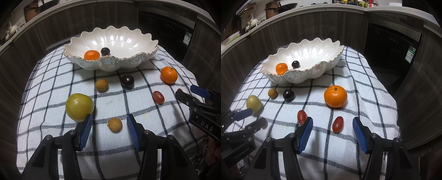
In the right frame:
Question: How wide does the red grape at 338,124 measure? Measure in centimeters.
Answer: 1.9 cm

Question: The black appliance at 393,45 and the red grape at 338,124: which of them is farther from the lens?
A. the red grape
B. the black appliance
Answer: B. the black appliance

